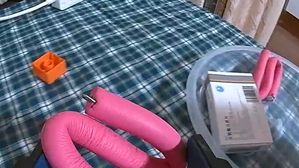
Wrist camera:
quick check: the white barcoded box at (238, 117) or the folded pink padded tube at (110, 150) closer to cam?
Options: the folded pink padded tube | the white barcoded box
the folded pink padded tube
How far are the folded pink padded tube at (110, 150) and the white barcoded box at (238, 117) from each other?
Options: 0.06 metres | 0.16 metres | 0.04 metres | 0.10 metres
0.16 metres
How far back from the lens is the orange brick at (49, 68)?
Options: 0.57 metres | 0.27 metres | 2.54 metres | 1.20 metres
0.27 metres
Could a parallel gripper set to 0.09 metres close around the orange brick at (49, 68)?
Options: Yes | No
Yes
